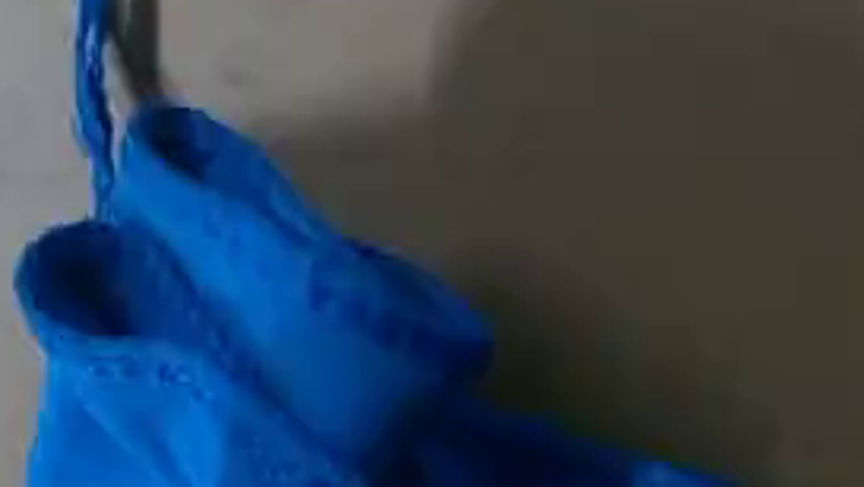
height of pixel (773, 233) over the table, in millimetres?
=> Its height is 0 millimeters.
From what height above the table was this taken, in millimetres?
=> The camera is at 203 millimeters.
